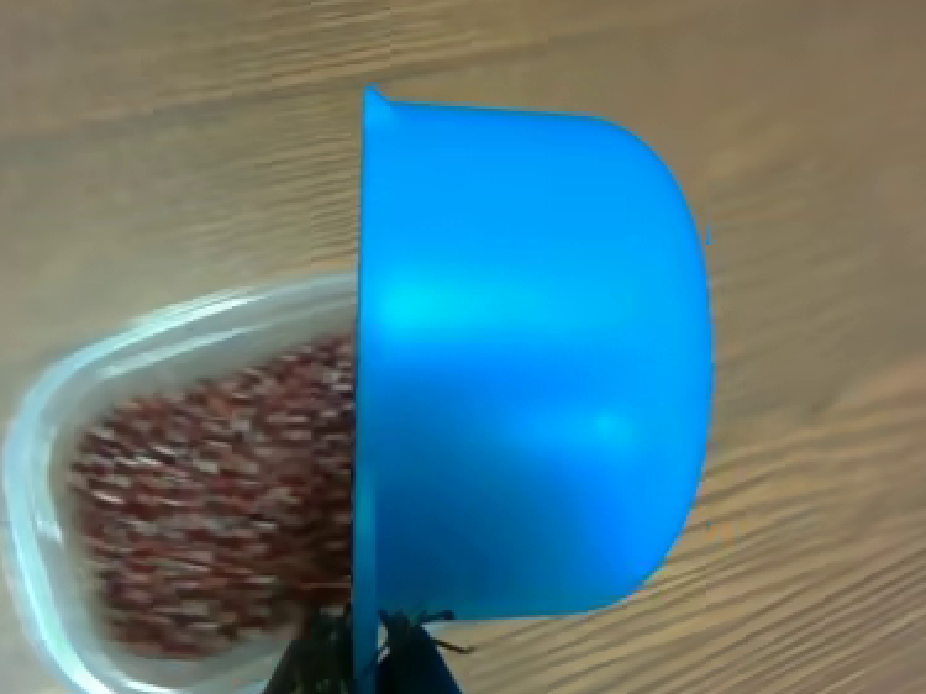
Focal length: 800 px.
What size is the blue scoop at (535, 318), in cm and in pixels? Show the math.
Actual size ≈ 7.2 cm
Opposite edges: (530, 616), (539, 115)
Apparent size = √((539 − 530)² + (616 − 115)²) = 501 px
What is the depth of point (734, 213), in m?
0.38
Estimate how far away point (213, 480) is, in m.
0.27
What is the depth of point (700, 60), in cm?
39.8
